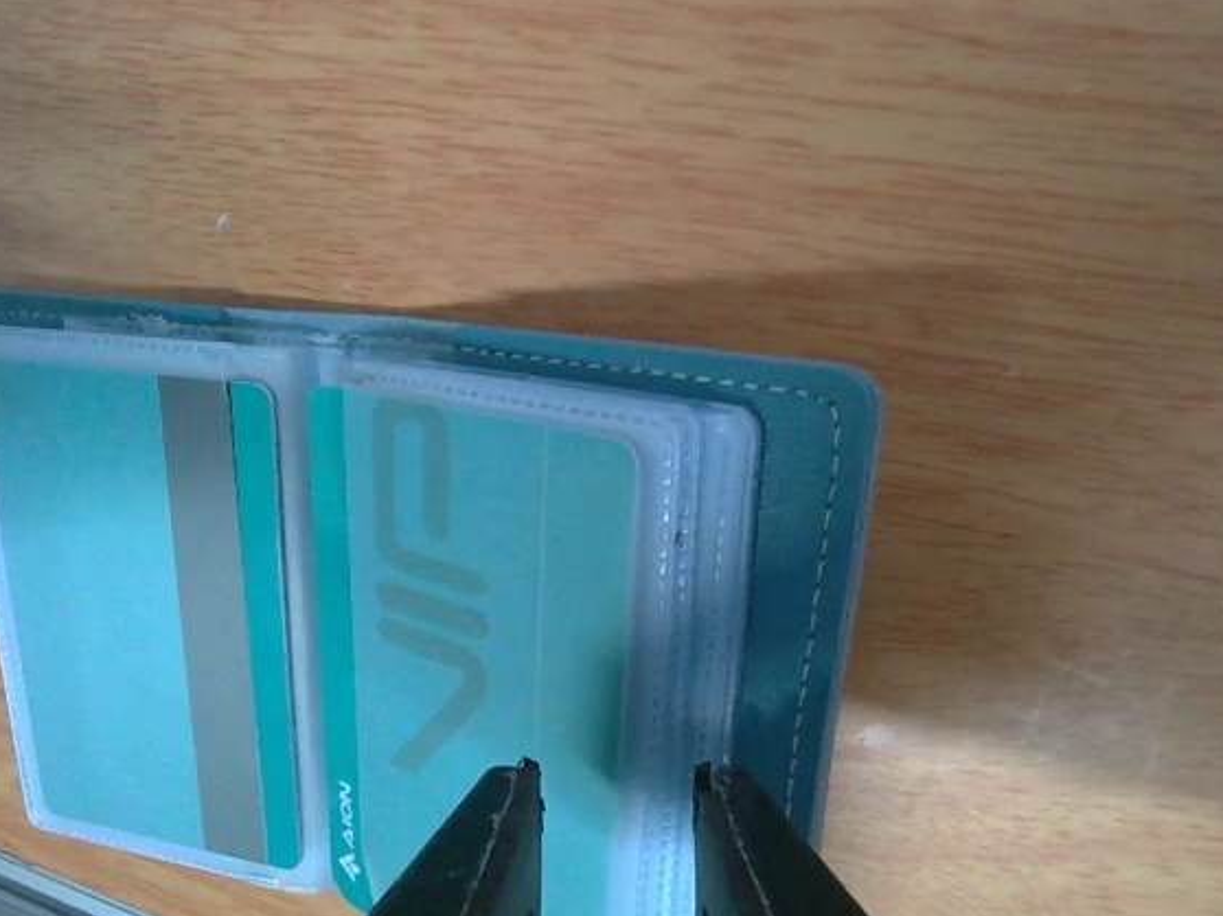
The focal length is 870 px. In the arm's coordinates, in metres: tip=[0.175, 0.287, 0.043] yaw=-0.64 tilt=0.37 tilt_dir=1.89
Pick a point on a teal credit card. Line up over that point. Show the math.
Teal credit card: at (474, 529)
Where the gripper would land: (653, 747)
Error right in the picture: about -0.025 m
Error up in the picture: about 0.026 m
Picture right, in the arm's axes = (cos(yaw), sin(yaw)) = (cos(-0.64), sin(-0.64)) = (0.802, -0.597)
Picture up, in the arm's axes = (-sin(yaw), cos(yaw)) = (0.597, 0.802)
Move = error right * picture right + error up * picture up = -0.025 * (0.802, -0.597) + 0.026 * (0.597, 0.802) = (-0.005, 0.036) m
Target = tip + move = (0.175, 0.287) + (-0.005, 0.036) = (0.170, 0.323) m
Distance to move = sqrt((-0.005)^2 + 0.036^2) = 0.036 m
Lined up before the move (within 0.02 m)? 0.036 >= 0.02, so no
